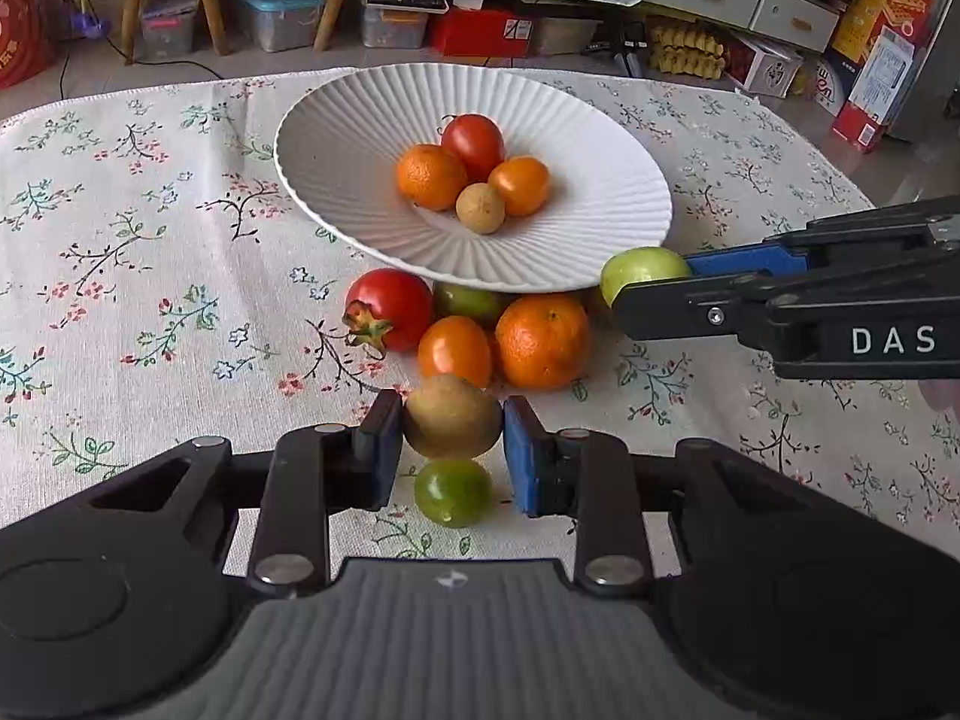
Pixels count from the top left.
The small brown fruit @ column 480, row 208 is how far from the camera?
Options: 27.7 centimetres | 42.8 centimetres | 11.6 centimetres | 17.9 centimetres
27.7 centimetres

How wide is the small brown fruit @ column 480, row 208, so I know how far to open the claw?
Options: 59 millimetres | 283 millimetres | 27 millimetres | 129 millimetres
27 millimetres

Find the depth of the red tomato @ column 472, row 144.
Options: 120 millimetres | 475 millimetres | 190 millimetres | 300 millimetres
300 millimetres

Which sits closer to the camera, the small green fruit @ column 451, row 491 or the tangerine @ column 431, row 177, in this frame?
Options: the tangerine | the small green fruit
the small green fruit

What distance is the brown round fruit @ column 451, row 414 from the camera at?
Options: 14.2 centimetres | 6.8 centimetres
14.2 centimetres

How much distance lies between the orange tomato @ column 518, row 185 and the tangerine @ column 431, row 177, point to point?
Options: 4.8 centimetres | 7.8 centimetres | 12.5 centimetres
4.8 centimetres

